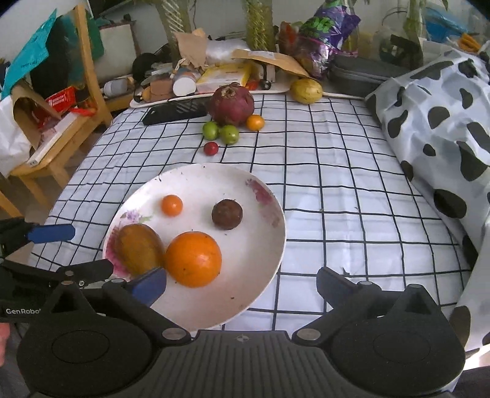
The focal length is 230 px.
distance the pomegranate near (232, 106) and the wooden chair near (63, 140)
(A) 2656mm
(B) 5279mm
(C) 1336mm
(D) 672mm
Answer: D
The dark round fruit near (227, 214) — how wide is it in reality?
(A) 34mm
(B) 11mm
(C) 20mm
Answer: A
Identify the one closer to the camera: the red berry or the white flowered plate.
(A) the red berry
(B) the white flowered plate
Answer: B
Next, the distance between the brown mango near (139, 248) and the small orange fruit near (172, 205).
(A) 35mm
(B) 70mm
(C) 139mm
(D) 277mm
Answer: B
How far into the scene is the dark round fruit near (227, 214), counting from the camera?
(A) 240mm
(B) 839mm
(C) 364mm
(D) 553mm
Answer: A
